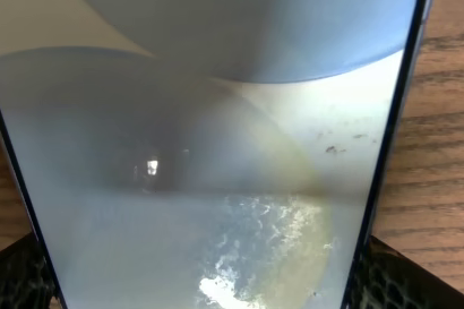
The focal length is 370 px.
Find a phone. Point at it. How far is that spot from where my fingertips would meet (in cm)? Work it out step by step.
Where the fingertips would meet: at (203, 251), depth ≈ 9.5 cm
Phone: at (195, 62), depth ≈ 6.6 cm
Forward = object depth - fingertip depth = 6.6 - 9.5 = -2.9 cm
Right of the fingertips ≈ -0.1 cm
Down from the fingertips ≈ -4.4 cm
Distance = √(forward² + right² + down²) = √((-2.9)² + (-0.1)² + (-4.4)²) = 5.3 cm
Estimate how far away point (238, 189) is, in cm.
7.9
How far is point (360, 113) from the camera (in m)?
0.07
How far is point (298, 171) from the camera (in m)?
0.08
